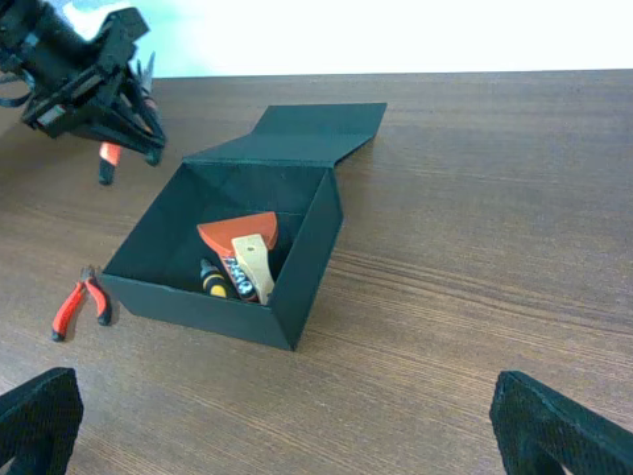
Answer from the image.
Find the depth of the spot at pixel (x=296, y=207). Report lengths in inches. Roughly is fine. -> Approximately 21 in.
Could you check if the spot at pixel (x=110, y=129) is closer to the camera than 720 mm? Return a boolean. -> True
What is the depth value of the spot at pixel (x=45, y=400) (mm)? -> Approximately 78 mm.
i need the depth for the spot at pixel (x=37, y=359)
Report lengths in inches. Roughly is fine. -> Approximately 18 in.
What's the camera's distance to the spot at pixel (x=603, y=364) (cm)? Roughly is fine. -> Approximately 35 cm.
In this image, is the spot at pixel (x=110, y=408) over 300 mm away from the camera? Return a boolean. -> True
